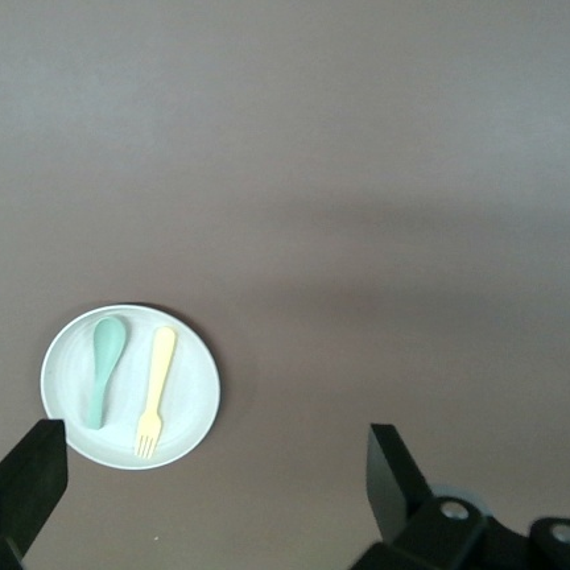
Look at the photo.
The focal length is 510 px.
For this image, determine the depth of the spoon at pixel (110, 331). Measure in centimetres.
I'd say 57.1 centimetres.
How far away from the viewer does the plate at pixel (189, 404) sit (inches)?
Roughly 23.3 inches from the viewpoint.
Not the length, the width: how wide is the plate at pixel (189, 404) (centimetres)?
Somewhere near 20.1 centimetres.
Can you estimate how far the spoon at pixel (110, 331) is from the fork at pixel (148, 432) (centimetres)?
I'd say 12.9 centimetres.
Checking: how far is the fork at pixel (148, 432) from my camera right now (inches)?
It's about 23.5 inches away.
